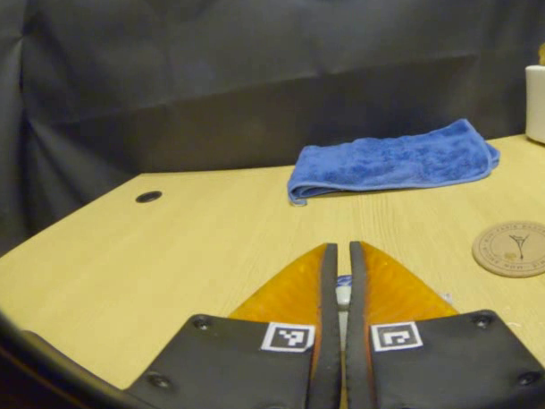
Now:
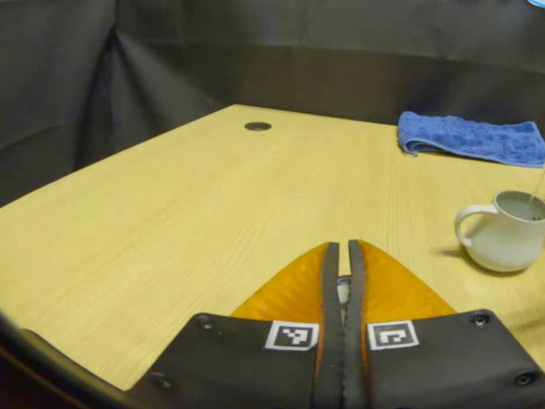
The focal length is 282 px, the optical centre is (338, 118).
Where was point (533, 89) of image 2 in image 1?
[457, 79]
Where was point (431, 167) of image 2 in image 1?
[319, 216]
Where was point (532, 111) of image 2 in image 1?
[462, 105]
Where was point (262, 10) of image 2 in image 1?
[130, 70]
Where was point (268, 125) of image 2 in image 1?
[159, 194]
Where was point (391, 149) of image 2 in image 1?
[278, 199]
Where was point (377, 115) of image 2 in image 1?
[280, 156]
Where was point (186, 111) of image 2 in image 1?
[102, 188]
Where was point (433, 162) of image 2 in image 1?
[325, 207]
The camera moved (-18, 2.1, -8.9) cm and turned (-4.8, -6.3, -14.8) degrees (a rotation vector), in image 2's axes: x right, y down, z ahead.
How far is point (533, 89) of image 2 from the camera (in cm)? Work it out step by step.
In image 1: (457, 79)
Lens distortion: too large to triangulate
Estimated depth ≈ 59.6 cm
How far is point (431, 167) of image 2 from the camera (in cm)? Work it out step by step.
In image 1: (319, 216)
Lens distortion: too large to triangulate
Estimated depth ≈ 46.7 cm
